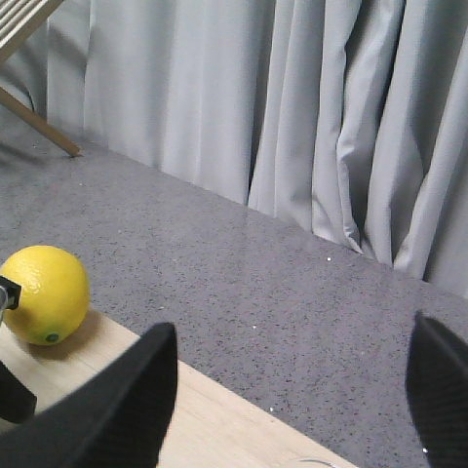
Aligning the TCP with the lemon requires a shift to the left.
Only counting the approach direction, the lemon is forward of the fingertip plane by 225 mm.
